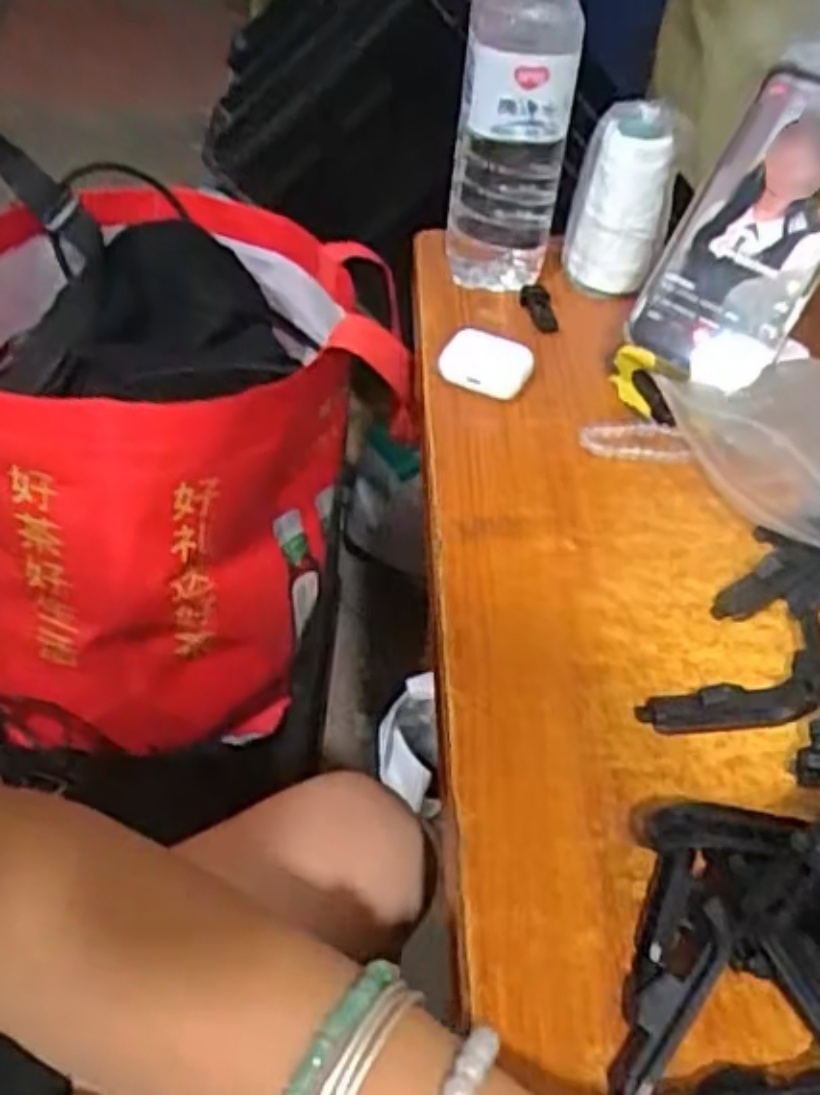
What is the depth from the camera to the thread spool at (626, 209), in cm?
66.3
